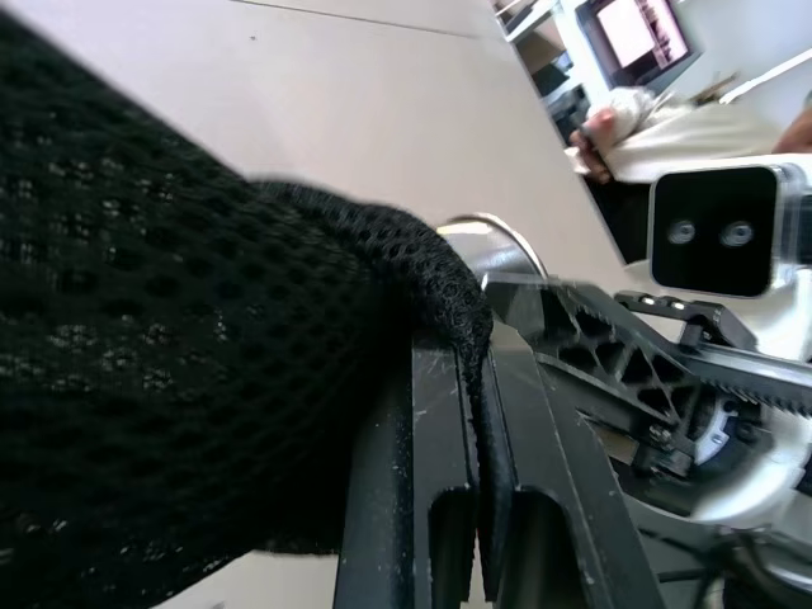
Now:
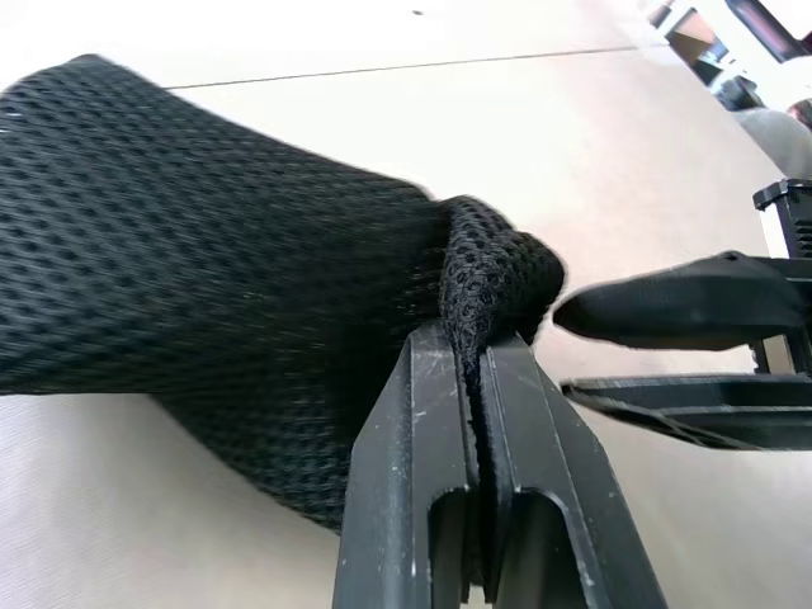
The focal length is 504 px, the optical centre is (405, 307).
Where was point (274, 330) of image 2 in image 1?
moved
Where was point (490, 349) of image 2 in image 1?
on the gripper
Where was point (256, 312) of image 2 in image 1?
moved
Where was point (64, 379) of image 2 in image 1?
on the gripper
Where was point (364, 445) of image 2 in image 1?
on the gripper
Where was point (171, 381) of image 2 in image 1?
on the gripper
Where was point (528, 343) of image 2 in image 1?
on the gripper
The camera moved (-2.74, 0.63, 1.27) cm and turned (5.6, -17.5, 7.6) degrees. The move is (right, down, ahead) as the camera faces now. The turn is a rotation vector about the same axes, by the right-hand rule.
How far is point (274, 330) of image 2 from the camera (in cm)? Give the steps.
Match in image 1: it moved, so can't triangulate
Estimated depth ~ 8.3 cm
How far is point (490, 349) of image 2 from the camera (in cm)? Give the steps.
Match in image 1: it moves with the camera, so can't triangulate
Estimated depth ~ 7.5 cm
